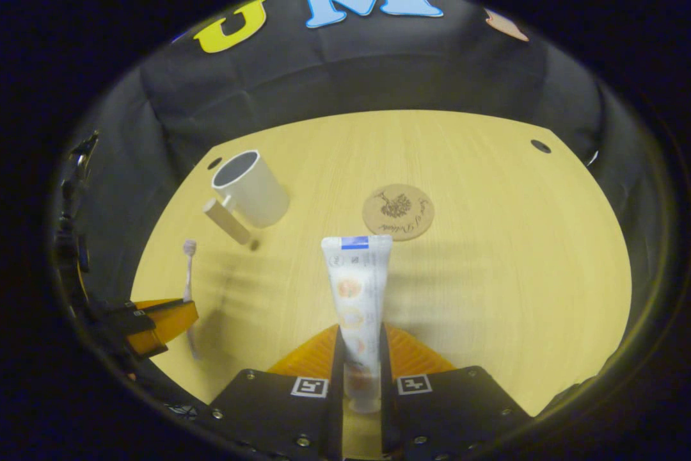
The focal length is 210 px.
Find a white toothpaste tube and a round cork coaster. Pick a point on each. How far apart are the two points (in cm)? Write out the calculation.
White toothpaste tube: pixel (357, 255), depth ~ 11.0 cm
Round cork coaster: pixel (397, 212), depth ~ 24.3 cm
Difference across the image ~ 6.5 cm
Depth difference = 24.3 - 11.0 = 13.3 cm
Straight-line distance = sqrt(difference across the image**2 + depth difference**2) = sqrt(6.5**2 + 13.3**2) = 14.8 cm
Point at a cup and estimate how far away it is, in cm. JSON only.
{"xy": [249, 189], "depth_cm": 21.3}
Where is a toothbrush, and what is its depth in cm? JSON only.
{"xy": [189, 247], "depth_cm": 16.3}
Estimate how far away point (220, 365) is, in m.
0.167
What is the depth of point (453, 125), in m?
0.354
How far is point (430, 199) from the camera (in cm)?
24.6
